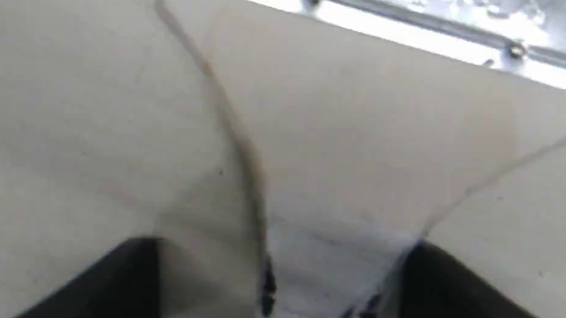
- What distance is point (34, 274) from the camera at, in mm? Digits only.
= 114
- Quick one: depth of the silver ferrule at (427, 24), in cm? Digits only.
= 11.1
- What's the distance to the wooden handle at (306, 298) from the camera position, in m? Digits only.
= 0.116
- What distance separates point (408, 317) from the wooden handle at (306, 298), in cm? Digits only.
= 2.1
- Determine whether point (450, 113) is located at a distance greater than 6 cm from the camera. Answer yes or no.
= yes
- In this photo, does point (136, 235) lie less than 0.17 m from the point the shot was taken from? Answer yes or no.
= yes
